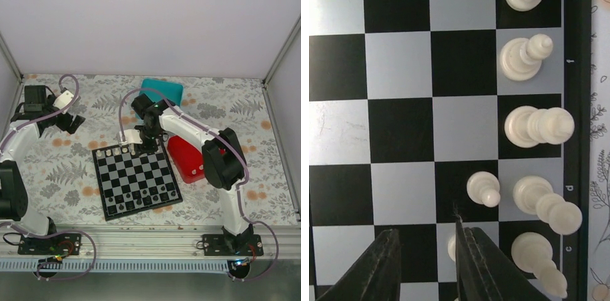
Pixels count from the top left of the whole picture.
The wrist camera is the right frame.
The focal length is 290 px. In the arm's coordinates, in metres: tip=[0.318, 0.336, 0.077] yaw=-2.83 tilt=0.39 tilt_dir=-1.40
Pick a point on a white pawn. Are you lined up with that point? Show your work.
White pawn: pixel (483, 188)
Spot straight below the gripper: (429, 205)
Gap right in the picture ≈ 0.025 m
Gap up in the picture ≈ 0.010 m
Picture right, in the arm's axes = (cos(yaw), sin(yaw)) = (cos(-2.83), sin(-2.83)) = (-0.952, -0.307)
Picture up, in the arm's axes = (-sin(yaw), cos(yaw)) = (0.307, -0.952)
Move = gap right × picture right + gap up × picture up = 0.025 × (-0.952, -0.307) + 0.010 × (0.307, -0.952) = (-0.021, -0.017) m
New position = tip + move = (0.318, 0.336) + (-0.021, -0.017) = (0.297, 0.319) m
Length of the move = √((-0.021)² + (-0.017)²) = 0.027 m
Lined up (within 0.02 m)? 0.027 ≥ 0.02, so no
